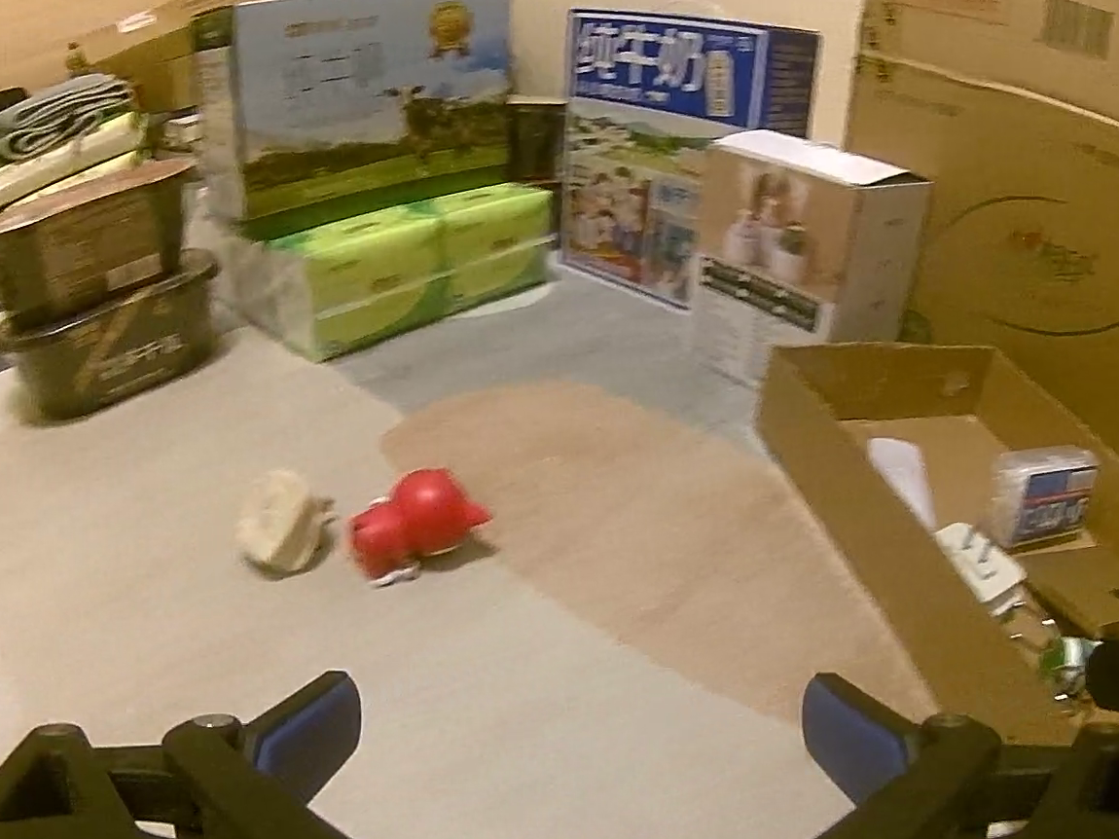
Locate the blue milk carton at (653, 87) first; is the red toy on its left or right side in the image?
A) right B) left
Answer: B) left
Is the red toy wider than 68 mm in width?
A) Yes B) No
Answer: B) No
From the camera's view, compared with the large brown shipping carton at (1118, 148), is the blue milk carton at (653, 87) right or left?
A) left B) right
Answer: A) left
For moving the red toy to the large brown shipping carton at (1118, 148), state the direction in the image: up or down.
A) up B) down
Answer: A) up
The blue milk carton at (653, 87) is fixed. To meet it, should the large brown shipping carton at (1118, 148) go farther from the camera or closer to the camera? Choose one of those two.
A) farther B) closer
Answer: A) farther
What is the depth of the blue milk carton at (653, 87) relative to the red toy, as seen from the camera: closer or farther?
A) farther B) closer
Answer: A) farther
